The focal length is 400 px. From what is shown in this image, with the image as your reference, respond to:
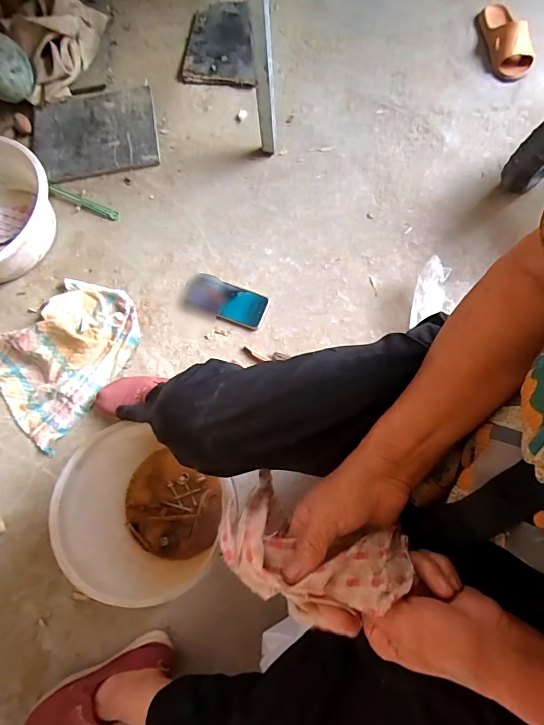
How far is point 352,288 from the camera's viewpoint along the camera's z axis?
823mm

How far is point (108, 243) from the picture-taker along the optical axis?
34.14 inches

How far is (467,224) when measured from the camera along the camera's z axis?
86.0cm

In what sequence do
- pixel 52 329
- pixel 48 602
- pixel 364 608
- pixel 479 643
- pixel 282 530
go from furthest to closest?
pixel 52 329, pixel 48 602, pixel 282 530, pixel 364 608, pixel 479 643

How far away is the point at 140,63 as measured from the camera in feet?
3.331

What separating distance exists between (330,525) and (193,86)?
1.098 metres

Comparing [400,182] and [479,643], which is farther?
[400,182]

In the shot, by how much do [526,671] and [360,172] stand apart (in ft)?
3.000

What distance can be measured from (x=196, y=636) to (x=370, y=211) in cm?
86.9

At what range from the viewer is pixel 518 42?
3.275 feet

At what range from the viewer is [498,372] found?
294 millimetres

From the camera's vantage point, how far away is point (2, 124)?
0.984m

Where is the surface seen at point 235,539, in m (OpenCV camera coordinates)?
(-0.029, 0.141, 0.320)

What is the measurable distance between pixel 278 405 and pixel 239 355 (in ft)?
1.510

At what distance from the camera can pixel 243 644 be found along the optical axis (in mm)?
624

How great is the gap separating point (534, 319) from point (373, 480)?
0.163 m

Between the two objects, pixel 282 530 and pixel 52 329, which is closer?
pixel 282 530

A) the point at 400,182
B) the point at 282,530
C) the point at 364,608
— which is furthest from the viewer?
the point at 400,182

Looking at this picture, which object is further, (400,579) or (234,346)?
(234,346)

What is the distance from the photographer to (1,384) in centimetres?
77.5

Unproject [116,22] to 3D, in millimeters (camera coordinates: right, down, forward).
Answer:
(-413, -904, 1062)

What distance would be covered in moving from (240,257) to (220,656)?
0.712 m

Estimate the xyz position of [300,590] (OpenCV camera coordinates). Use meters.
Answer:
(0.020, 0.160, 0.283)
